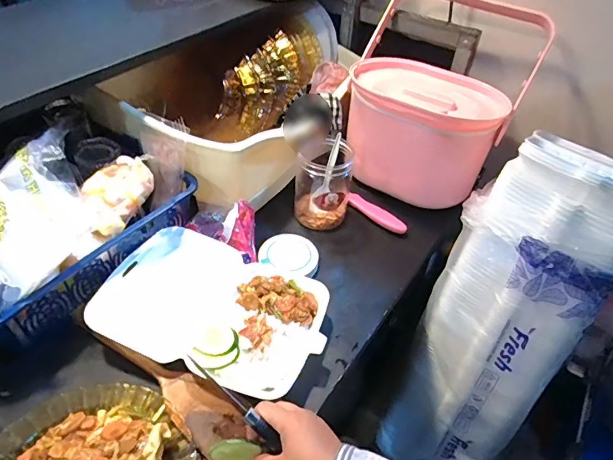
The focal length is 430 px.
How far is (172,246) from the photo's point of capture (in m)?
0.613

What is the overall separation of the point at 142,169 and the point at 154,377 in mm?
284

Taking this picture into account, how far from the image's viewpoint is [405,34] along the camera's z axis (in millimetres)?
798

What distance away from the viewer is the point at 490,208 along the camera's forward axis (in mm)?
572

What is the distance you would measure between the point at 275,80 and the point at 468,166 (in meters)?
0.364

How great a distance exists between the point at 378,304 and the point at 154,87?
0.526 m

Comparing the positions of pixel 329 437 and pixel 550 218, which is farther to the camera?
pixel 550 218

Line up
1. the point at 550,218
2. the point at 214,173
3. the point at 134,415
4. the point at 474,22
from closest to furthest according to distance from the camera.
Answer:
the point at 134,415 < the point at 550,218 < the point at 214,173 < the point at 474,22

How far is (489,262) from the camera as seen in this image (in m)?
0.591

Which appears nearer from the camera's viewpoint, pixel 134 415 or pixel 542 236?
pixel 134 415

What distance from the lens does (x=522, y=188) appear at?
54.6cm

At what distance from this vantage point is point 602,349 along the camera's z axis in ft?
2.638

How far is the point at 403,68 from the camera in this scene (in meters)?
0.763

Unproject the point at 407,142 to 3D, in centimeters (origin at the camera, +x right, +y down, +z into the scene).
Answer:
(16.0, -14.0, 68.8)

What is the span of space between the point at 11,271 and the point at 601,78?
2.641ft

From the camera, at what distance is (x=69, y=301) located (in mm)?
535

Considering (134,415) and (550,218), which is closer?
(134,415)

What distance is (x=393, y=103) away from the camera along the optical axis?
2.131ft

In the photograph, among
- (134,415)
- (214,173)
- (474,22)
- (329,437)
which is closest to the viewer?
(329,437)

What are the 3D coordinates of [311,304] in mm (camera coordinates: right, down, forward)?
(6, 98, 565)

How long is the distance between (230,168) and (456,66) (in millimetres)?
479

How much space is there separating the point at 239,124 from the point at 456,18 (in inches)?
17.41

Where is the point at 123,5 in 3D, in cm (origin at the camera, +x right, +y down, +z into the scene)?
(-29.1, -35.8, 68.9)
